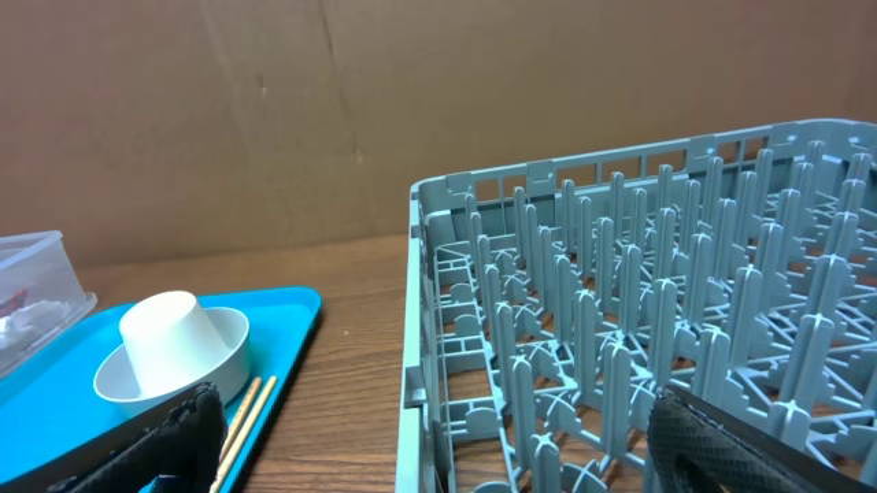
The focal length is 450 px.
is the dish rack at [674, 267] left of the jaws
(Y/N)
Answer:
N
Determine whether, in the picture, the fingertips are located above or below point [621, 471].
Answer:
Above.
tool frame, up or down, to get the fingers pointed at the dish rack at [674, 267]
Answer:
Down.
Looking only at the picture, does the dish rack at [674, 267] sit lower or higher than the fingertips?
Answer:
Higher.
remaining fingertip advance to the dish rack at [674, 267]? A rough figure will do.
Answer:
Approximately 30 centimetres.
